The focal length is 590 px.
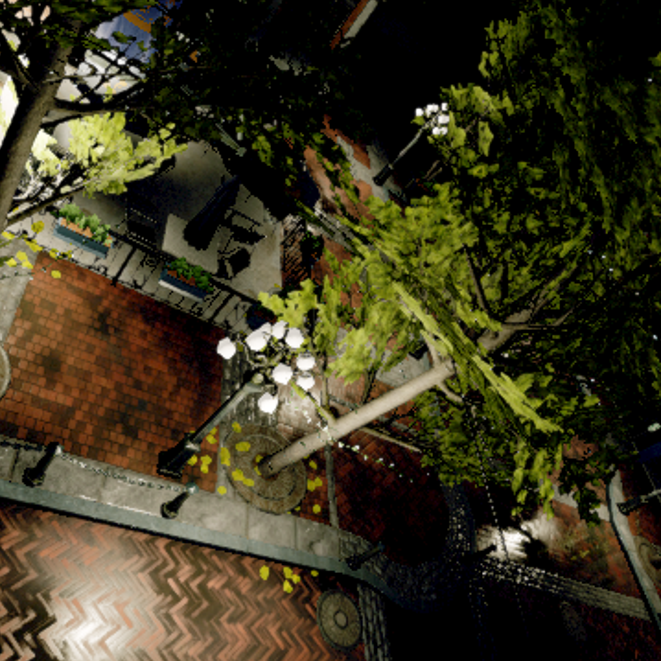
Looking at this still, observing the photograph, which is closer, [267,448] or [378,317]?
[378,317]

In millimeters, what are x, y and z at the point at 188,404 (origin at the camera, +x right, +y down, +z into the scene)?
(-2574, 1358, 10563)

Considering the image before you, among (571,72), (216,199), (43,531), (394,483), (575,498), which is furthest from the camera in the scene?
(394,483)

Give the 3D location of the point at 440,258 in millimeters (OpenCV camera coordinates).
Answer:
(1108, -703, 6034)

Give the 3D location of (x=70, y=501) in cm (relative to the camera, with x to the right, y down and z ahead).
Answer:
(-366, 242, 808)

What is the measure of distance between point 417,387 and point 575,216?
3.63m

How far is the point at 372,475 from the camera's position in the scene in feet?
41.0

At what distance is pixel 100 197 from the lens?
41.0ft

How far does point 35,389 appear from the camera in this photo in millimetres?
8866

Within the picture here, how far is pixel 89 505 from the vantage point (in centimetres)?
821

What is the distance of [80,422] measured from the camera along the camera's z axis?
354 inches

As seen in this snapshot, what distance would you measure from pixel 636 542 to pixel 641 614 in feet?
8.99

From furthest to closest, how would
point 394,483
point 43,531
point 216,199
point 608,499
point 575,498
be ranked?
point 608,499
point 394,483
point 216,199
point 43,531
point 575,498

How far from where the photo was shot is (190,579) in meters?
8.62

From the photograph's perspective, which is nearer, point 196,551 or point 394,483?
point 196,551

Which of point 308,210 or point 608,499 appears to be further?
point 608,499

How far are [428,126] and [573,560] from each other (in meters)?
15.0

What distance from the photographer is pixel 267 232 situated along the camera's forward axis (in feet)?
52.0

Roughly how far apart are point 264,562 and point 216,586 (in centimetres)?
104

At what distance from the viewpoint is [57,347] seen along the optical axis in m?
9.60

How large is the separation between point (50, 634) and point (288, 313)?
5.14m

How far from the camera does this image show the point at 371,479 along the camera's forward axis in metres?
12.4

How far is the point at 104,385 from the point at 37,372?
1027 millimetres
